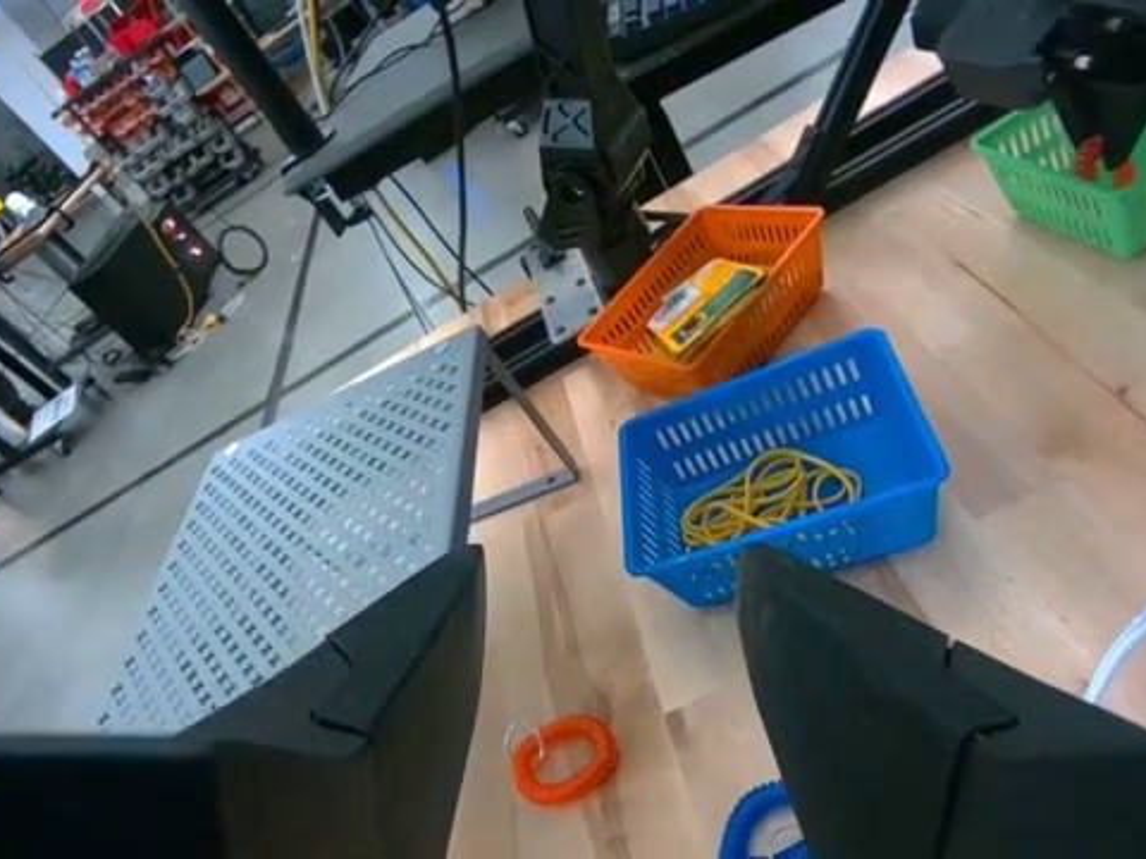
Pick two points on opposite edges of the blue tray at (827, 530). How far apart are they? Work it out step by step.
True size ≈ 15.5 cm
Edge pixels: (621, 540), (930, 421)
Apparent size = √((930 − 621)² + (540 − 421)²) = 331 px
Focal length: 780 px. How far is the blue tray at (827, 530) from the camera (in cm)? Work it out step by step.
Depth = focal length × true size / apparent size = 780 × 15.5 / 331 = 36.5 cm
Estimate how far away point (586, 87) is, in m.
0.487
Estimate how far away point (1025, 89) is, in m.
0.336
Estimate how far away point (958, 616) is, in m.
0.339
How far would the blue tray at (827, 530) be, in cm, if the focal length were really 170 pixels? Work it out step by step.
Depth = focal length × true size / apparent size = 170 × 15.5 / 331 = 8.0 cm
